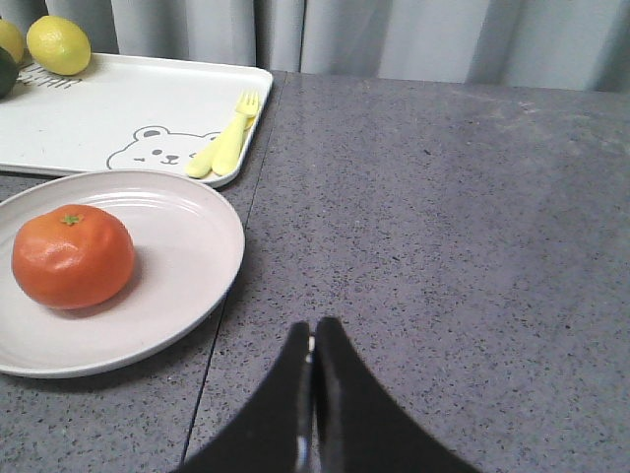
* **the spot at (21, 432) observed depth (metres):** 0.264
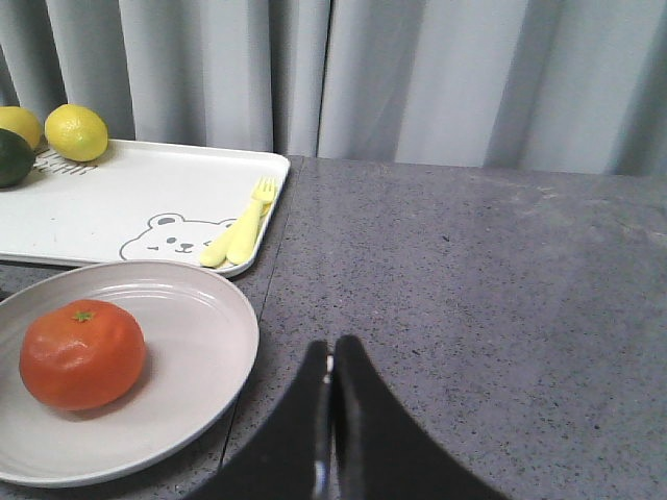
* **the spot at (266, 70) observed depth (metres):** 0.658
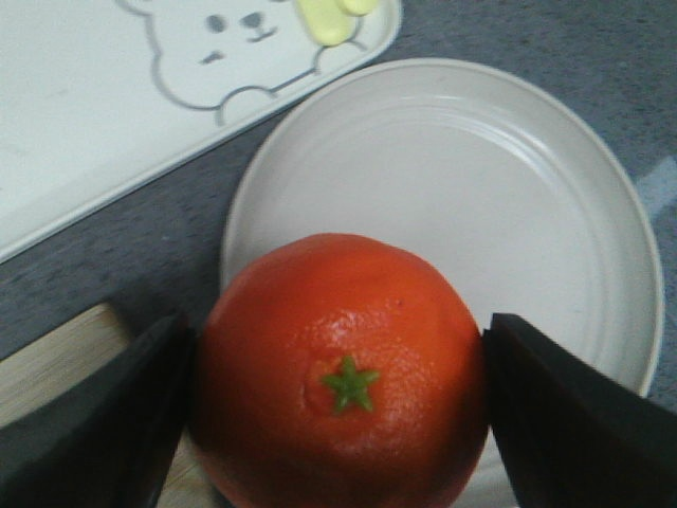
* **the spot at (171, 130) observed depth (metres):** 0.238
